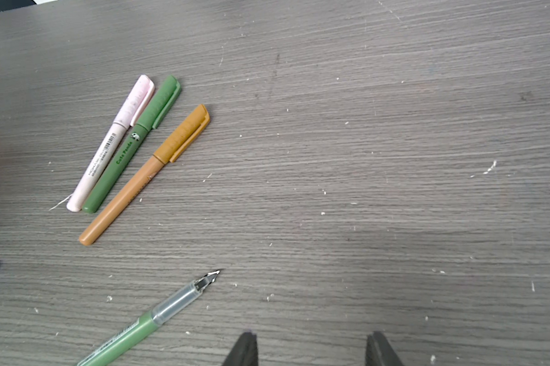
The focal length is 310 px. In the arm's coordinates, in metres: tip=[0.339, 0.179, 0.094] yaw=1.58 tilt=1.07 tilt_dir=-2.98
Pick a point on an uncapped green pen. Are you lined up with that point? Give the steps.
Uncapped green pen: pixel (117, 350)
Where the gripper would land if lowered straight down: (352, 363)
Gap right in the picture ≈ -0.143 m
Gap up in the picture ≈ 0.009 m
Picture right, in the arm's axes = (cos(yaw), sin(yaw)) = (cos(1.58), sin(1.58)) = (-0.009, 1.000)
Picture up, in the arm's axes = (-sin(yaw), cos(yaw)) = (-1.000, -0.009)
Move = gap right · picture right + gap up · picture up = -0.143 · (-0.009, 1.000) + 0.009 · (-1.000, -0.009) = (-0.008, -0.143) m
Target = tip + move = (0.339, 0.179) + (-0.008, -0.143) = (0.331, 0.036) m
Distance to move = √((-0.008)² + (-0.143)²) = 0.143 m
Lined up (within 0.02 m)? 0.143 ≥ 0.02, so no
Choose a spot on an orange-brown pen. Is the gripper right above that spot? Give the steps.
Orange-brown pen: pixel (141, 179)
Where the gripper would land if lowered straight down: (352, 363)
Gap right in the picture ≈ -0.160 m
Gap up in the picture ≈ 0.123 m
Picture right, in the arm's axes = (cos(yaw), sin(yaw)) = (cos(1.58), sin(1.58)) = (-0.009, 1.000)
Picture up, in the arm's axes = (-sin(yaw), cos(yaw)) = (-1.000, -0.009)
Move = gap right · picture right + gap up · picture up = -0.160 · (-0.009, 1.000) + 0.123 · (-1.000, -0.009) = (-0.122, -0.161) m
Target = tip + move = (0.339, 0.179) + (-0.122, -0.161) = (0.217, 0.018) m
Distance to move = √((-0.122)² + (-0.161)²) = 0.202 m
Lined up (within 0.02 m)? 0.202 ≥ 0.02, so no
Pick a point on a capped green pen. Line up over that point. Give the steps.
Capped green pen: pixel (132, 147)
Where the gripper would land if lowered straight down: (352, 363)
Gap right in the picture ≈ -0.182 m
Gap up in the picture ≈ 0.160 m
Picture right, in the arm's axes = (cos(yaw), sin(yaw)) = (cos(1.58), sin(1.58)) = (-0.009, 1.000)
Picture up, in the arm's axes = (-sin(yaw), cos(yaw)) = (-1.000, -0.009)
Move = gap right · picture right + gap up · picture up = -0.182 · (-0.009, 1.000) + 0.160 · (-1.000, -0.009) = (-0.158, -0.183) m
Target = tip + move = (0.339, 0.179) + (-0.158, -0.183) = (0.181, -0.004) m
Distance to move = √((-0.158)² + (-0.183)²) = 0.242 m
Lined up before moving (within 0.02 m)? 0.242 ≥ 0.02, so no
